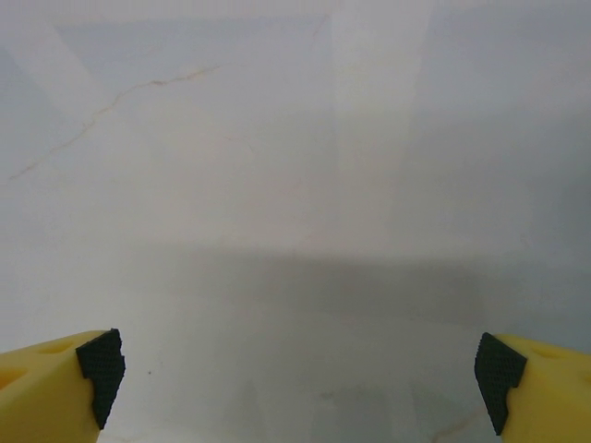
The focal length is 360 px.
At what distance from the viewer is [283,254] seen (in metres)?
0.173

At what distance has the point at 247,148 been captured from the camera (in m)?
0.207

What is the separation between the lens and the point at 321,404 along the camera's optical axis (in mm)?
140

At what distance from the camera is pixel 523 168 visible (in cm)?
17.7

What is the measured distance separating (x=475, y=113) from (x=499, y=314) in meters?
0.110

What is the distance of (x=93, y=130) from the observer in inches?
9.13

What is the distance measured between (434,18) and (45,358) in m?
0.274

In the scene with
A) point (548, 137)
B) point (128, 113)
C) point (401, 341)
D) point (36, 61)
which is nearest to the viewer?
point (401, 341)

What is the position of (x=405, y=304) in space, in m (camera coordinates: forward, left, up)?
(0.154, -0.048, -0.035)

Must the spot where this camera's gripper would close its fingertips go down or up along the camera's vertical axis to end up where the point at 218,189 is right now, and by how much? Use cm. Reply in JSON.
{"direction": "up", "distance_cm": 5.1}

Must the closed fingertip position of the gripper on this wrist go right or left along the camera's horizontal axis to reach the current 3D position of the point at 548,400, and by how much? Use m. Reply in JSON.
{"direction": "right", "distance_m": 0.048}

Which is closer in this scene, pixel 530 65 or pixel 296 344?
pixel 296 344

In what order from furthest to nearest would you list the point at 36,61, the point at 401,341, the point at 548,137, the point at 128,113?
the point at 36,61 → the point at 128,113 → the point at 548,137 → the point at 401,341

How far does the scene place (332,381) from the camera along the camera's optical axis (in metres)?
0.143

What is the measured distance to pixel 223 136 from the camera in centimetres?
21.4

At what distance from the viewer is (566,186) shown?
0.555ft

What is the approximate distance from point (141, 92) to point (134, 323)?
15.8cm

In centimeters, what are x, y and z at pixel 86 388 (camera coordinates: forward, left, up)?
(8.1, 4.7, -3.7)

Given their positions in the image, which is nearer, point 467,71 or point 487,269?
point 487,269

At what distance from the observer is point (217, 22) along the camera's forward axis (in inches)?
10.64

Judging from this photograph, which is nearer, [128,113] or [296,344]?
[296,344]

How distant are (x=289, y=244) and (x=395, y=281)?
0.052 meters

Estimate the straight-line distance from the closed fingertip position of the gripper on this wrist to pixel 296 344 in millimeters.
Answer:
61

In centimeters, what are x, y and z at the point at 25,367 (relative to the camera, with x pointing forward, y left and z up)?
(7.1, 5.3, -2.9)

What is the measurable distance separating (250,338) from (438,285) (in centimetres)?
8.4

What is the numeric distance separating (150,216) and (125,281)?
37 mm

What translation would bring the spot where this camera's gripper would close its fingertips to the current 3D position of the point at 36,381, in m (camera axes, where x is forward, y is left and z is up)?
(-0.028, 0.049, 0.004)
